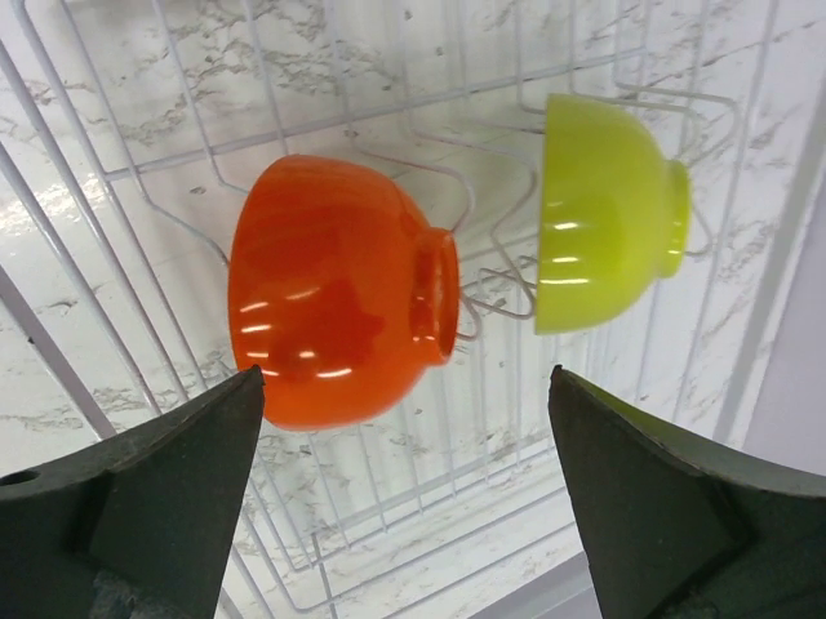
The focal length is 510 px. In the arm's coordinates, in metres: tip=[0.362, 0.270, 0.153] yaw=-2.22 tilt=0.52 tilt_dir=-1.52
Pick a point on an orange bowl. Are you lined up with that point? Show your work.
Orange bowl: at (345, 280)
Going straight down, the gripper lands at: (372, 334)
Gap right in the picture: about -0.006 m
Gap up in the picture: about 0.018 m
Picture right, in the arm's axes = (cos(yaw), sin(yaw)) = (cos(-2.22), sin(-2.22)) = (-0.605, -0.797)
Picture up, in the arm's axes = (-sin(yaw), cos(yaw)) = (0.797, -0.605)
Move = gap right * picture right + gap up * picture up = -0.006 * (-0.605, -0.797) + 0.018 * (0.797, -0.605) = (0.018, -0.006) m
Goal = tip + move = (0.362, 0.270) + (0.018, -0.006) = (0.380, 0.264) m
Length of the move = sqrt(0.018^2 + (-0.006)^2) = 0.019 m
Lined up (within 0.02 m)? 0.019 < 0.02, so yes
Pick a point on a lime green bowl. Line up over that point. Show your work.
Lime green bowl: at (614, 199)
Going straight down, the gripper lands at: (372, 334)
Gap right in the picture: about 0.106 m
Gap up in the picture: about 0.029 m
Picture right, in the arm's axes = (cos(yaw), sin(yaw)) = (cos(-2.22), sin(-2.22)) = (-0.605, -0.797)
Picture up, in the arm's axes = (-sin(yaw), cos(yaw)) = (0.797, -0.605)
Move = gap right * picture right + gap up * picture up = 0.106 * (-0.605, -0.797) + 0.029 * (0.797, -0.605) = (-0.041, -0.102) m
Goal = tip + move = (0.362, 0.270) + (-0.041, -0.102) = (0.321, 0.168) m
Length of the move = sqrt((-0.041)^2 + (-0.102)^2) = 0.110 m
Lined up before moving (within 0.02 m)? 0.110 >= 0.02, so no
